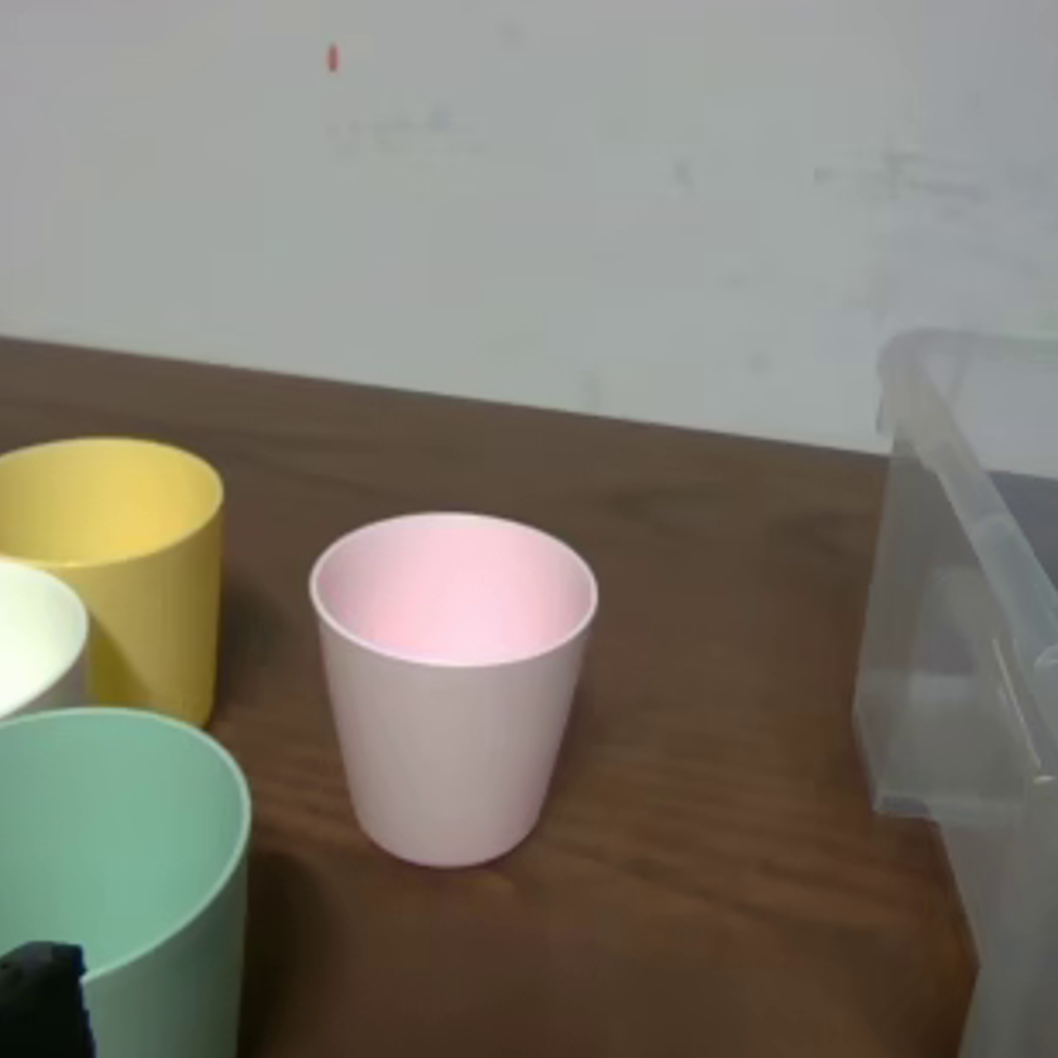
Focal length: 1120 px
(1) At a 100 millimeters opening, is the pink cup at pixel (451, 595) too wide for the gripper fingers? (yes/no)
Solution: no
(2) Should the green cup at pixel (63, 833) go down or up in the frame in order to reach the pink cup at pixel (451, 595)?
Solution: up
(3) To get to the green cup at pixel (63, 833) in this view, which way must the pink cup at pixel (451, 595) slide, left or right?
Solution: left
